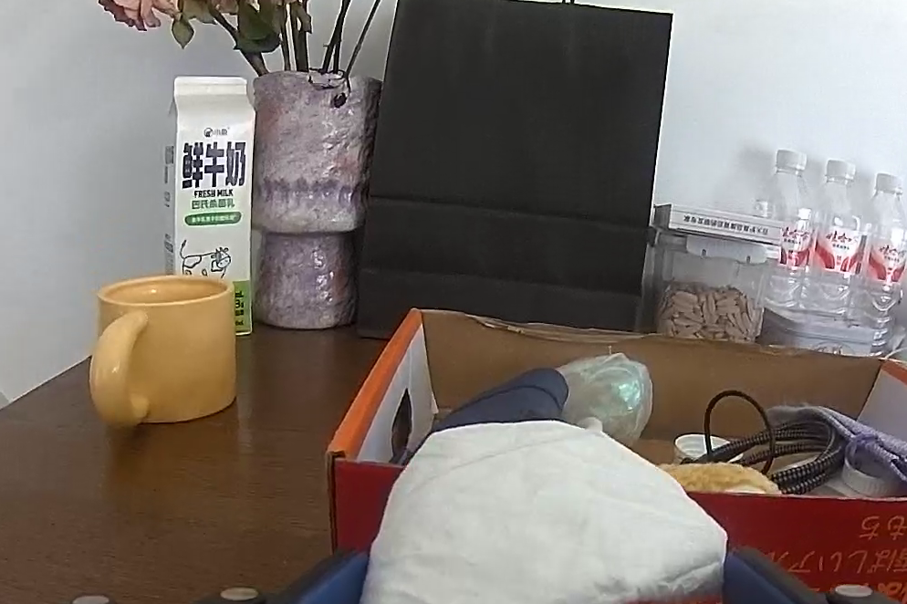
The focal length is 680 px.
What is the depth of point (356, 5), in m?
0.608
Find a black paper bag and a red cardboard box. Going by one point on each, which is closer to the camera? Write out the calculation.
Black paper bag: at (519, 116), depth ≈ 57.4 cm
Red cardboard box: at (905, 548), depth ≈ 22.8 cm
Compare the depths: 22.8 < 57.4
Closer to the camera: red cardboard box
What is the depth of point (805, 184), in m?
0.687
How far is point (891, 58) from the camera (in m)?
0.664
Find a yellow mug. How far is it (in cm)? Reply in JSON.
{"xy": [165, 330], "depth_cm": 36.0}
